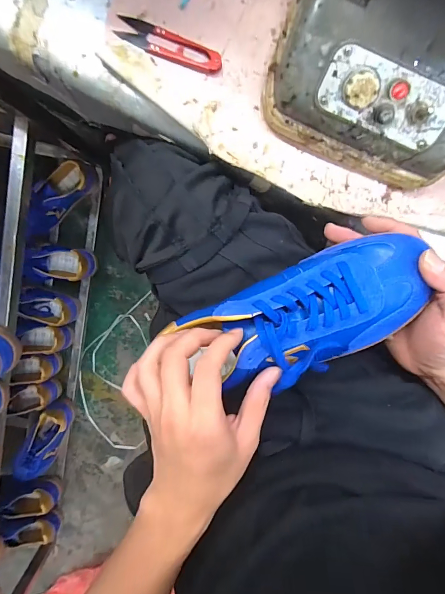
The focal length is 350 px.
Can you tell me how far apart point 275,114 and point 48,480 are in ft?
3.740

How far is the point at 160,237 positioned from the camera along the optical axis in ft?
1.147

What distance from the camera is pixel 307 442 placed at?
1.097 ft

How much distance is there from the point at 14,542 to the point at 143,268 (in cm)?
108.3

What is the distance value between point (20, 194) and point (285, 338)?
0.509m

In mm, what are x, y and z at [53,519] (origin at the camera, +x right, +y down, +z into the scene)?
(-490, 646, 1003)

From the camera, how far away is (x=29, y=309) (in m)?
0.880

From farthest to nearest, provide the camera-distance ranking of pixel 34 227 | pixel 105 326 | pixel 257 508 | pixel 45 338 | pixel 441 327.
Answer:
1. pixel 105 326
2. pixel 45 338
3. pixel 34 227
4. pixel 257 508
5. pixel 441 327

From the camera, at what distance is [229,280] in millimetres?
368

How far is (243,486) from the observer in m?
0.333

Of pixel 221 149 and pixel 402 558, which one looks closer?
pixel 402 558

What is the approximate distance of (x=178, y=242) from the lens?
353 millimetres

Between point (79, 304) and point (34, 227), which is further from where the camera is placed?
point (79, 304)

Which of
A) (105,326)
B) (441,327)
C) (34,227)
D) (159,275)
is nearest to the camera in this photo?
(441,327)

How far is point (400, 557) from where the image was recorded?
0.237 metres

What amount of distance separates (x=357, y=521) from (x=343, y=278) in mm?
191

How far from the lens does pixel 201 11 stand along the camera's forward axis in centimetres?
32.1

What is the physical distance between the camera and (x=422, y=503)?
0.282m

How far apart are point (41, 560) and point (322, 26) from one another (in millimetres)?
1374

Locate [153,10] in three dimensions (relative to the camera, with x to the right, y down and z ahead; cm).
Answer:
(-6.4, -26.5, 32.0)

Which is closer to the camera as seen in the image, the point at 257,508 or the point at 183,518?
the point at 183,518

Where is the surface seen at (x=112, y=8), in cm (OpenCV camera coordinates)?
(-10.2, -26.7, 32.0)

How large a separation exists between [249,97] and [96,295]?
34.04 inches
